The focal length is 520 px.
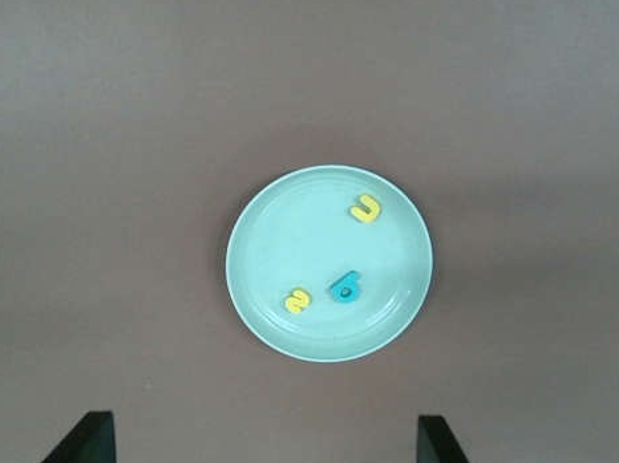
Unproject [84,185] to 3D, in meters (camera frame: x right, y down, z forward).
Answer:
(-0.214, -0.044, 0.485)

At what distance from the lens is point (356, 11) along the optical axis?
1.504 feet

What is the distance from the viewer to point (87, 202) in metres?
0.489

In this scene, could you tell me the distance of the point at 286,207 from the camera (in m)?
0.496

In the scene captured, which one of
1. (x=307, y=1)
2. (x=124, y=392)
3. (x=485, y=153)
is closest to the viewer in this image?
(x=307, y=1)

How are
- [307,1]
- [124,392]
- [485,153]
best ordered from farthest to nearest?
[124,392]
[485,153]
[307,1]

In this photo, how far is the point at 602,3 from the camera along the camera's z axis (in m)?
0.466

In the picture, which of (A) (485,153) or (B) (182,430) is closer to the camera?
(A) (485,153)

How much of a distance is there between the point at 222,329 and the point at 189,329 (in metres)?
0.034

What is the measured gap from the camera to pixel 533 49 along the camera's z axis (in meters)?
0.473

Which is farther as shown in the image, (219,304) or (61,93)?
(219,304)

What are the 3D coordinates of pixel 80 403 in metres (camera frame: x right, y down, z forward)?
(-0.246, 0.185, 0.542)

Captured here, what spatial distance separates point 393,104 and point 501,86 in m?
0.102

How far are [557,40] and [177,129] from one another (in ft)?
1.176

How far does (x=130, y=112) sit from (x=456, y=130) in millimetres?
303

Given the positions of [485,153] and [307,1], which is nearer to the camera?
[307,1]

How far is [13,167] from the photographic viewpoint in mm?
478

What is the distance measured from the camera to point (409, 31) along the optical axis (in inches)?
18.29

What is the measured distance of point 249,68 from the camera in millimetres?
466

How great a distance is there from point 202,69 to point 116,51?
0.078 metres

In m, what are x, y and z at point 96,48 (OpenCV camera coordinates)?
(-0.190, -0.163, 0.455)

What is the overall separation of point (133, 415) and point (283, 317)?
20.0cm

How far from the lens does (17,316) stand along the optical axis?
20.24 inches
